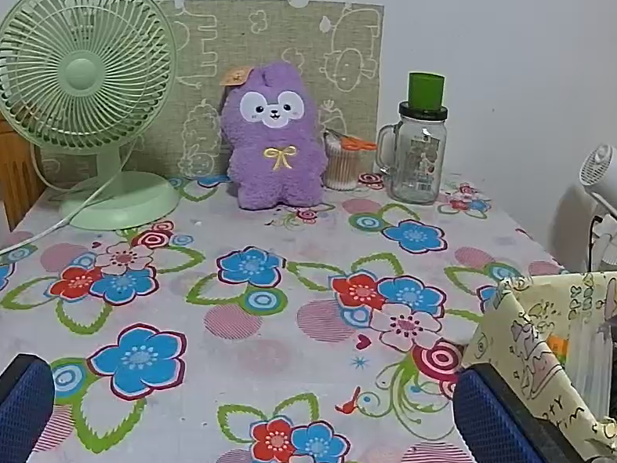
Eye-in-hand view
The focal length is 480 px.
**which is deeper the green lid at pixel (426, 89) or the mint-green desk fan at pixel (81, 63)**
green lid

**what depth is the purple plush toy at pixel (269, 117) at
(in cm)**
66.4

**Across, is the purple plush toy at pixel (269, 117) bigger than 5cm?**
yes

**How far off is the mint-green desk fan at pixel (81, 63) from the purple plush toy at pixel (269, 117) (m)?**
0.279

